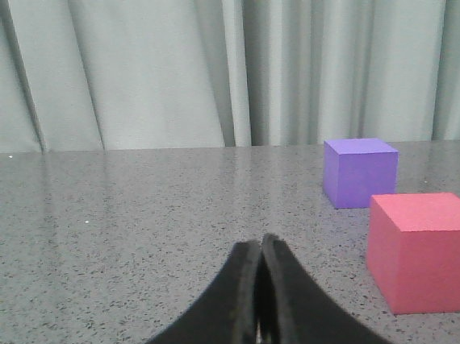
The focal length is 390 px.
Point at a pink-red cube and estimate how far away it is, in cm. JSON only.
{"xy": [431, 257], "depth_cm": 24.0}
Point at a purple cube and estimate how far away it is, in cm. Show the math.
Pixel: (359, 164)
Opposite edges: (324, 173), (395, 173)
Size in pixels = 395 - 324 = 71 px
True size ≈ 7.8 cm
Depth = focal length × true size / size in pixels = 390 × 7.8 / 71 = 42.8 cm
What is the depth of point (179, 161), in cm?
58.8
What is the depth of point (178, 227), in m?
0.376
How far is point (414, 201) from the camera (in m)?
0.276
